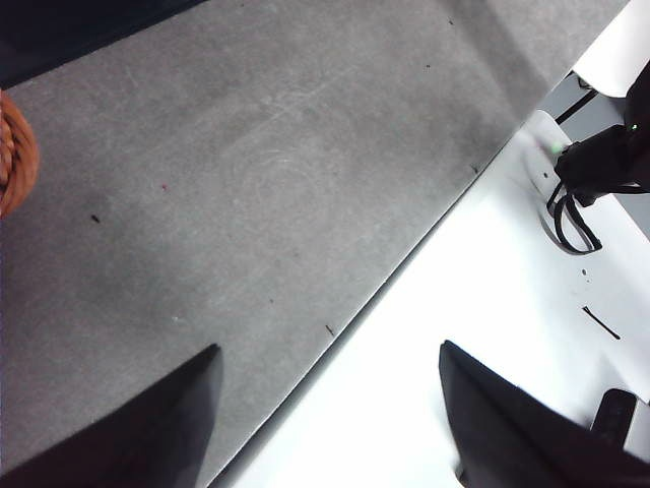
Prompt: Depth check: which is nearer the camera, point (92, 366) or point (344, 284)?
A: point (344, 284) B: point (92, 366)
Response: B

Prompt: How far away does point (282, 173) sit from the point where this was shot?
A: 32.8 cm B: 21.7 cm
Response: A

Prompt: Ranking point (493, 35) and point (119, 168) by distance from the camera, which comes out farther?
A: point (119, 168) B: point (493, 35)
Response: B

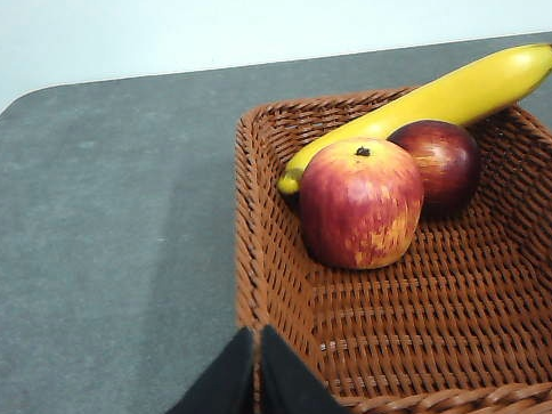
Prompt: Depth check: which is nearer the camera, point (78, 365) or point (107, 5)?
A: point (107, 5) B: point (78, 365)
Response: B

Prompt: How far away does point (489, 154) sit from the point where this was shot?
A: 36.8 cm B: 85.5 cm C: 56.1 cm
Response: A

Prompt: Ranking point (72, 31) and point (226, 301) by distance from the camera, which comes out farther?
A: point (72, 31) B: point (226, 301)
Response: A

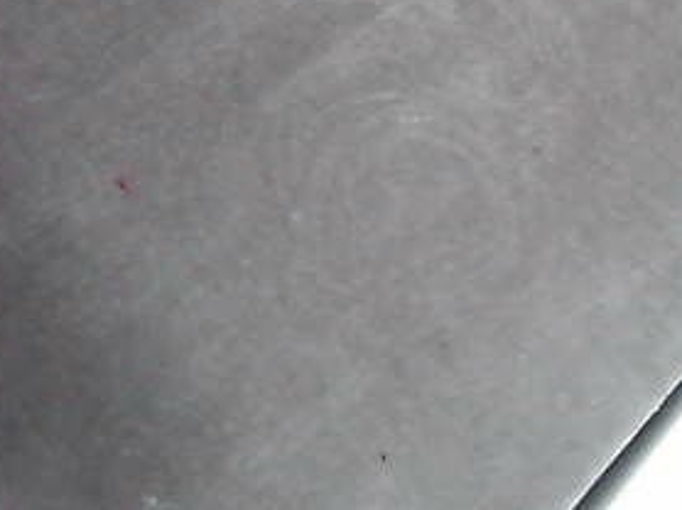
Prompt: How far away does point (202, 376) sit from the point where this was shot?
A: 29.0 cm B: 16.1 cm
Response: A

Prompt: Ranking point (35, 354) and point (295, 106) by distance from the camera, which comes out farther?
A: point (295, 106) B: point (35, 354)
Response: A

